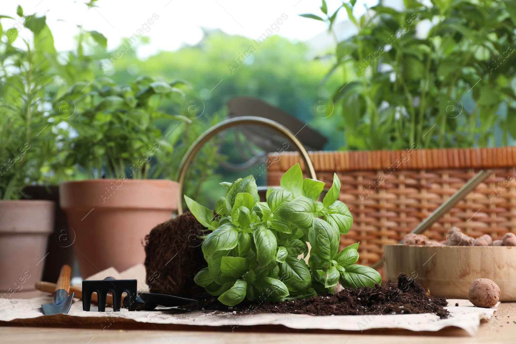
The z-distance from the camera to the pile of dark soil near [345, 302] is 22 inches.
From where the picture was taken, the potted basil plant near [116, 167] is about 35 inches away.
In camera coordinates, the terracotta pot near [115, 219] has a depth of 32 inches.
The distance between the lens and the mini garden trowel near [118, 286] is 24 inches.
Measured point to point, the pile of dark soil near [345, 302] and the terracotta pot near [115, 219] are 16 inches apart.
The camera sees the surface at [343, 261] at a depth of 24 inches.
